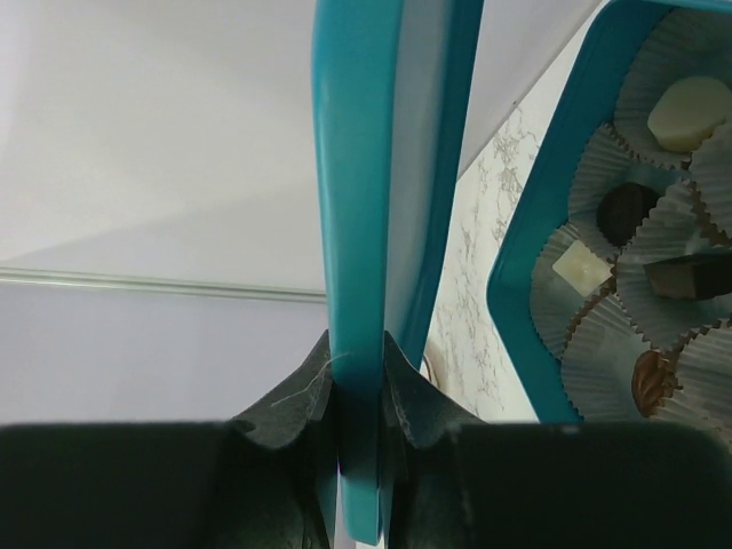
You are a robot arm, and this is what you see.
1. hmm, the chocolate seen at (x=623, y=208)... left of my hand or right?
right
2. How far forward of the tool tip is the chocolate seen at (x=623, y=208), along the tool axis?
3.6 in
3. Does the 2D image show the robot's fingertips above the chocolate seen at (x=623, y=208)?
no
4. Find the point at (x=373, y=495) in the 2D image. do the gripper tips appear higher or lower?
higher
